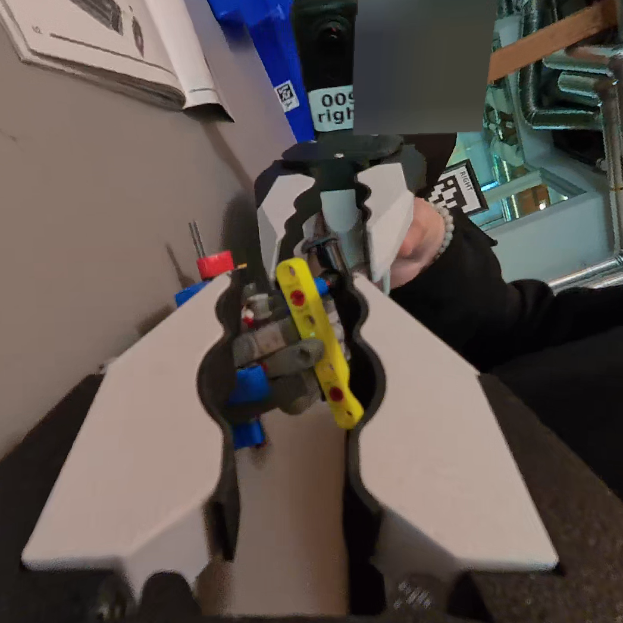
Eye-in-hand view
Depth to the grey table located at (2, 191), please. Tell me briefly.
Approximately 12.5 centimetres.
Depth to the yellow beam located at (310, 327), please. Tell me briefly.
Approximately 14.9 centimetres.
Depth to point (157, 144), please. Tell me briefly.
Approximately 23.6 centimetres.
